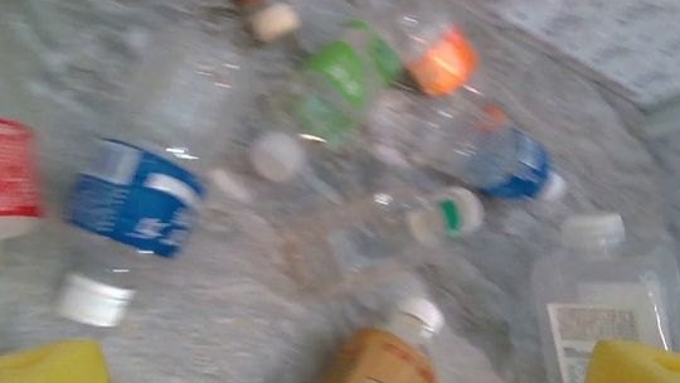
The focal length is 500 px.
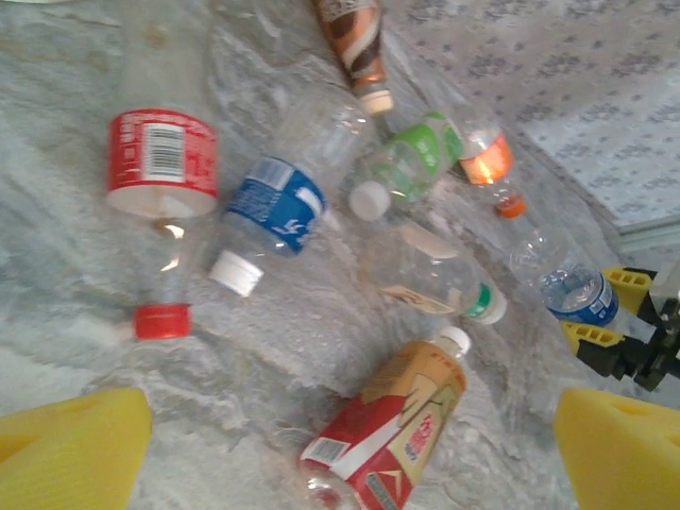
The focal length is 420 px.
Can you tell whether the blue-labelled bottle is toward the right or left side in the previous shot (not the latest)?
left
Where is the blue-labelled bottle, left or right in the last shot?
right
